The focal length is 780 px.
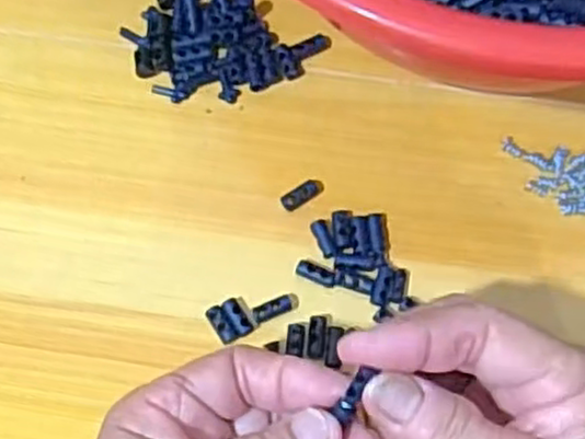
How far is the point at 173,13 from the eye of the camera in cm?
42.0

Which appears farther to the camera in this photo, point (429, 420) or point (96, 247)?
point (96, 247)

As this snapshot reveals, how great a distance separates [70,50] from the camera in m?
0.42

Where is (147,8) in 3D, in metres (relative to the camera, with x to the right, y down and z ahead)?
(-0.076, -0.109, 0.424)

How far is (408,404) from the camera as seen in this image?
0.26m

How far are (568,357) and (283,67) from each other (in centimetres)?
21.9

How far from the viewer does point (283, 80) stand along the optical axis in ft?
1.34

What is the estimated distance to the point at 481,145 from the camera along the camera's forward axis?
1.286 feet

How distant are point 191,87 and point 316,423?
210mm

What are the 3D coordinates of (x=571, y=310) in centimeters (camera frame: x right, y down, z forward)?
(13.1, 4.3, 36.2)

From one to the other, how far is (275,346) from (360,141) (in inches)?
4.44

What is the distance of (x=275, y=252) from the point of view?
1.225ft

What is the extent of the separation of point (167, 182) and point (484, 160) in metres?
0.16

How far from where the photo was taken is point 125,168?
1.300ft

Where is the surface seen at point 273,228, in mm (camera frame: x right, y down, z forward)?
(-9, 5, 379)

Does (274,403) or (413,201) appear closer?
(274,403)

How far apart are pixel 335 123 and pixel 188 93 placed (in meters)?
0.08

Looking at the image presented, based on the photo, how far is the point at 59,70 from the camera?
41.8 centimetres

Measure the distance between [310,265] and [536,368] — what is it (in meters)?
0.14

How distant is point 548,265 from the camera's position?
36.9 cm
